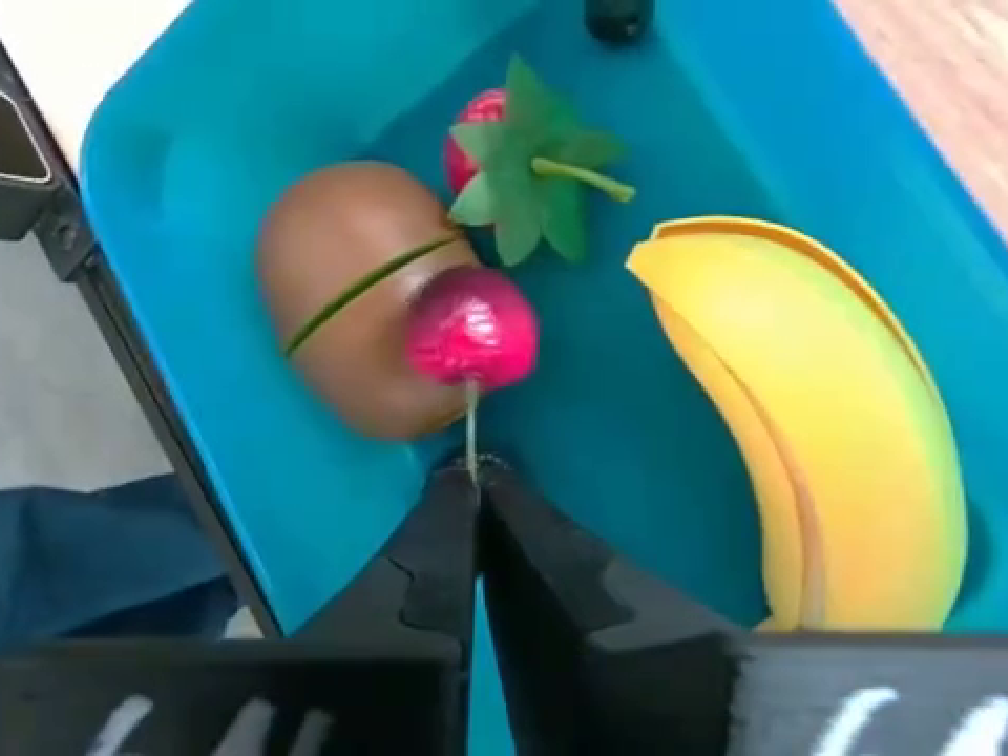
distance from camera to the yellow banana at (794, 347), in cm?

~12.1 cm

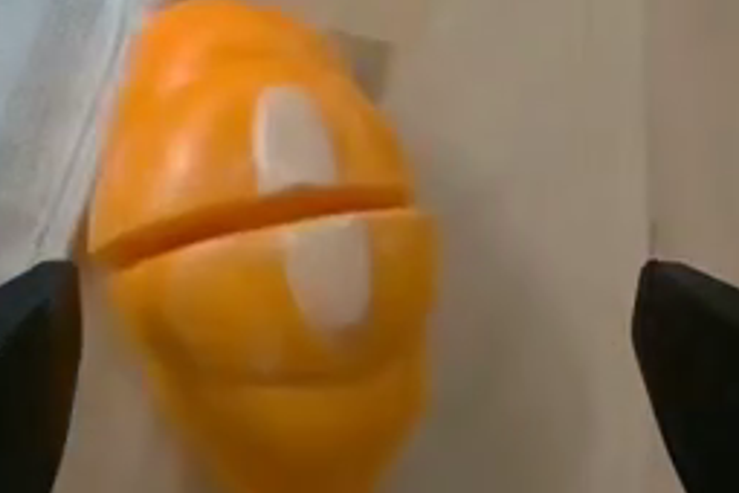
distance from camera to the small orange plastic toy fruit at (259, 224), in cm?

~11.2 cm

